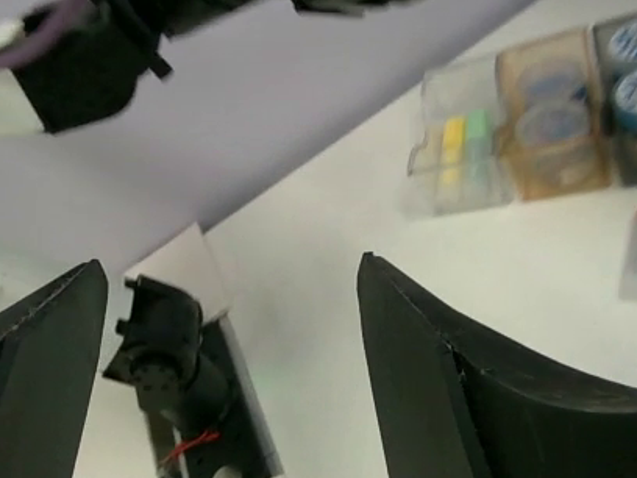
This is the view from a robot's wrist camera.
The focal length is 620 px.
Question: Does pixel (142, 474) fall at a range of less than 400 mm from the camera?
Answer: No

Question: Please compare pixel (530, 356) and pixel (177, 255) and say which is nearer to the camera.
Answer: Pixel (530, 356)

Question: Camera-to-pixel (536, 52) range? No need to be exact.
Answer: ~611 mm

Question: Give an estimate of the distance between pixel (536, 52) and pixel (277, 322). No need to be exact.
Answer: ~367 mm

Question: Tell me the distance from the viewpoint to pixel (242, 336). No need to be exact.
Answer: ~636 mm

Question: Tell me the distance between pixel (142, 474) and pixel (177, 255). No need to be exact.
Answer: ~285 mm

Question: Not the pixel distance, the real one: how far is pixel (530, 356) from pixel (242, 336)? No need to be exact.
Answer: ~561 mm

